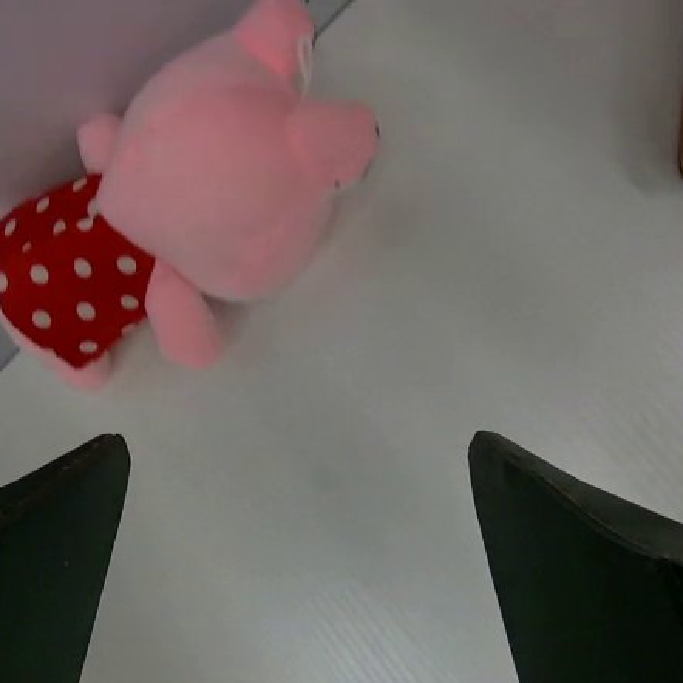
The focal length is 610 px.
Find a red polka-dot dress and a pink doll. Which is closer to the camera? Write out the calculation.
Red polka-dot dress: at (70, 278), depth ~ 25.5 cm
Pink doll: at (203, 200), depth ~ 22.7 cm
Comparison: 22.7 < 25.5
Answer: pink doll
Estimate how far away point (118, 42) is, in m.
0.248
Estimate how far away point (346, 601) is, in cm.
28.8
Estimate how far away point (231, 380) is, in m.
0.306
